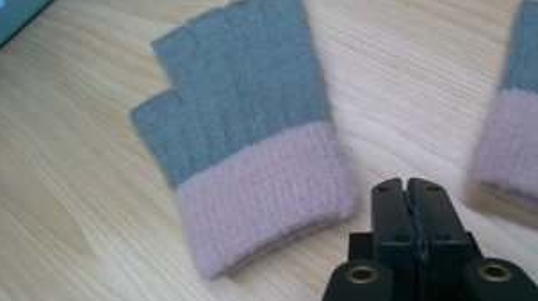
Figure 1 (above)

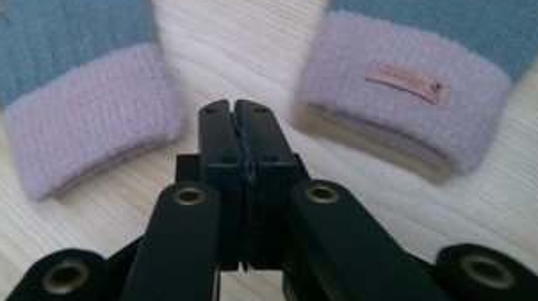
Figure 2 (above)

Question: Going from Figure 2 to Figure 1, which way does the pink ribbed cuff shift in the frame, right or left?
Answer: Right

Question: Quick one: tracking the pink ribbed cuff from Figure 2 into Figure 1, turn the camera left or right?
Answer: Right

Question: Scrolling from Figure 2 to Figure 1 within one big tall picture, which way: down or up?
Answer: Up

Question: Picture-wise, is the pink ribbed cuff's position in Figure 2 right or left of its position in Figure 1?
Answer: Left

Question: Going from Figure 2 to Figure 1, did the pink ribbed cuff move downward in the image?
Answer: Yes

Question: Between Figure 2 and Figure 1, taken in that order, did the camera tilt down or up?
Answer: Up

